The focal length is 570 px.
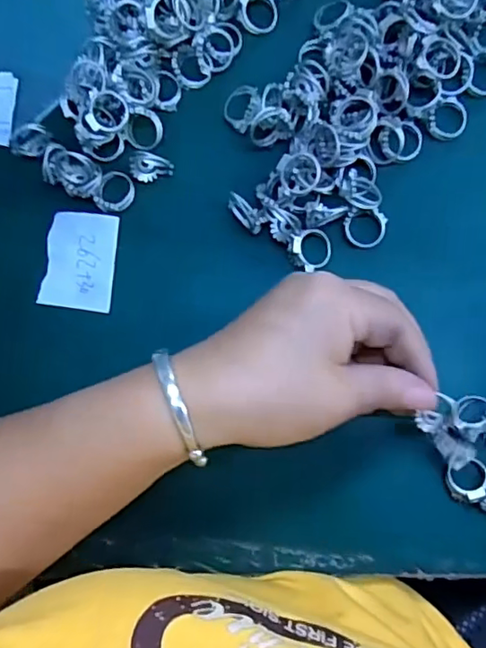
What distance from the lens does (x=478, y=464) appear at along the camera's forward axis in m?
0.277

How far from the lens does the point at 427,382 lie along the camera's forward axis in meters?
0.253

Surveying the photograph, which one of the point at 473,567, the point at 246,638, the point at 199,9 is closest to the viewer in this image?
the point at 246,638

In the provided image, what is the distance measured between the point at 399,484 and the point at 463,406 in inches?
2.03

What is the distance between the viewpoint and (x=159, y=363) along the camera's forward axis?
235 millimetres

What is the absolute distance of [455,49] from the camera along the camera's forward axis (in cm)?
30.0

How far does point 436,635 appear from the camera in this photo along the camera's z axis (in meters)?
0.275

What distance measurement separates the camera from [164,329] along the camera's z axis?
12.33 inches

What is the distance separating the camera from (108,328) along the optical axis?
1.034ft

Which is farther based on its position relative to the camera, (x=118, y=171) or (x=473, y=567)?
(x=118, y=171)

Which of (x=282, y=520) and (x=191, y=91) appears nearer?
(x=282, y=520)

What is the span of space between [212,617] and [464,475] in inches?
6.05

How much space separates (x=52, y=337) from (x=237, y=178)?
0.132 m

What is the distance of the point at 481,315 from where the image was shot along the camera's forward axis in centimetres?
31.6

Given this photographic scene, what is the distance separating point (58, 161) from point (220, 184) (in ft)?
0.278

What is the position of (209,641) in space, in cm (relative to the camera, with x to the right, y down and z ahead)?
(-1.1, 10.1, 17.4)

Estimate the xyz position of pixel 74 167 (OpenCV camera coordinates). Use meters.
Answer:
(-0.089, -0.082, 0.317)

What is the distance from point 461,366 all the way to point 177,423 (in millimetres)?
171

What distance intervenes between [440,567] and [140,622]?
171mm

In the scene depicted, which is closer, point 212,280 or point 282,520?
point 282,520

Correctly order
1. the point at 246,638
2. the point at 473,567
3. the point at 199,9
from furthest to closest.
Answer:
the point at 199,9, the point at 473,567, the point at 246,638

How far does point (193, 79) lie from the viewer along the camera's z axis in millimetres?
329

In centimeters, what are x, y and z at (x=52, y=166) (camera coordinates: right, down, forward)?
(-9.9, -8.1, 31.2)
